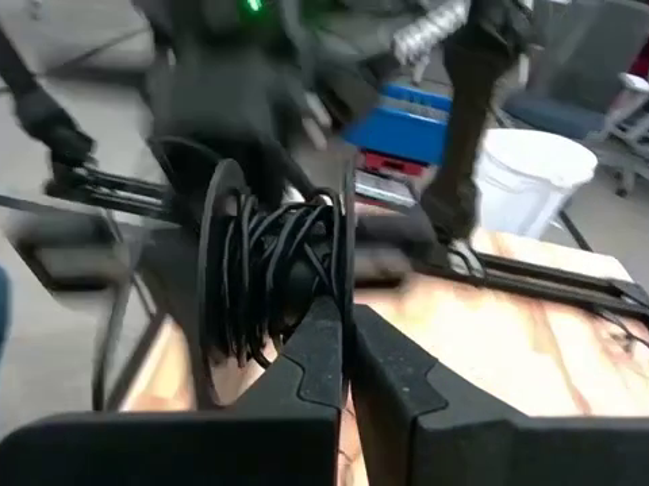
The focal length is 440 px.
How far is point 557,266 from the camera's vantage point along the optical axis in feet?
2.669

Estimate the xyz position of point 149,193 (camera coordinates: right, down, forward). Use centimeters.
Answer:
(-29.6, -8.4, 72.3)

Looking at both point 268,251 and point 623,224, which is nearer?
point 268,251

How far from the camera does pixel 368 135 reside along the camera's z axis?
81.55 inches

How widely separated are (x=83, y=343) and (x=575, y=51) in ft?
9.793

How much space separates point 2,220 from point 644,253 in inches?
128.50

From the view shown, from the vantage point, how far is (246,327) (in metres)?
0.120

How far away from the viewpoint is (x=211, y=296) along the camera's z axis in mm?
110

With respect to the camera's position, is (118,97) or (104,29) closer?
(118,97)

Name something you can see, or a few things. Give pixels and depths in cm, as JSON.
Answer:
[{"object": "coil", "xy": [268, 276], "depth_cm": 11.9}]

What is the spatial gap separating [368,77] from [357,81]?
0.014 m

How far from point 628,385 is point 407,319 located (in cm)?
30.9

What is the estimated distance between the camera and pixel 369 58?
28.6cm

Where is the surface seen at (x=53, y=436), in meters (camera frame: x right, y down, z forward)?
(-0.022, 0.015, 0.033)

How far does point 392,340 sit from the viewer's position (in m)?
0.082

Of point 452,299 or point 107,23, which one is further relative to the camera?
point 107,23

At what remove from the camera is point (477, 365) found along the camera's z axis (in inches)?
23.11

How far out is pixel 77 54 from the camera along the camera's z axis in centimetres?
325.6
